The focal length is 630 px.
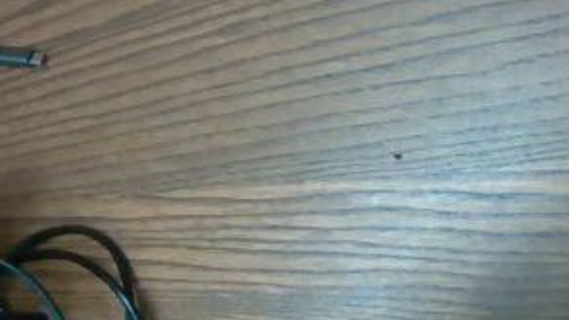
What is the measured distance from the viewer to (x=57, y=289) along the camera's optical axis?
36.2 cm

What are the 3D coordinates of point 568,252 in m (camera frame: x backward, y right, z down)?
(-0.276, 0.129, 0.042)

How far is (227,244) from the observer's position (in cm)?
33.0

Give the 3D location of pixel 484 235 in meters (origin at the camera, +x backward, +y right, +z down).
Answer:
(-0.289, 0.094, 0.035)

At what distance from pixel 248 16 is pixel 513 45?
0.443ft

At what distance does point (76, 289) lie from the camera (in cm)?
35.7

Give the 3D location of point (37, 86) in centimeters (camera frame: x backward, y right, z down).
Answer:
(-37.9, -14.2, -4.2)

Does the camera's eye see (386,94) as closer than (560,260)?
No

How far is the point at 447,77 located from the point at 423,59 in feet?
0.047

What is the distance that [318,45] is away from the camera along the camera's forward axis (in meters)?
0.325

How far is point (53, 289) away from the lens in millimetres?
363

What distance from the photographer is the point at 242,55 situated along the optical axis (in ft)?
1.110

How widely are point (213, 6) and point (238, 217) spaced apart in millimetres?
113

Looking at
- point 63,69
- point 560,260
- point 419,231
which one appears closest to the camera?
point 560,260

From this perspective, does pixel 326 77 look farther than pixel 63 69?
No

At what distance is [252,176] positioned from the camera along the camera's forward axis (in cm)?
32.9

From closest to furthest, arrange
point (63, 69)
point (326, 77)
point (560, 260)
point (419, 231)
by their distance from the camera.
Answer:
point (560, 260)
point (419, 231)
point (326, 77)
point (63, 69)

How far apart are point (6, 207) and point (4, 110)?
0.188 ft

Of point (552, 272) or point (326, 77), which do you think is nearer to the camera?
point (552, 272)

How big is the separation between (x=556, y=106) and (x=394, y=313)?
4.81 inches

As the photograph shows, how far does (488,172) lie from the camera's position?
291mm

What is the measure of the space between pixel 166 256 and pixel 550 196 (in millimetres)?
197

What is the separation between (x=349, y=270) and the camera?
1.010 ft
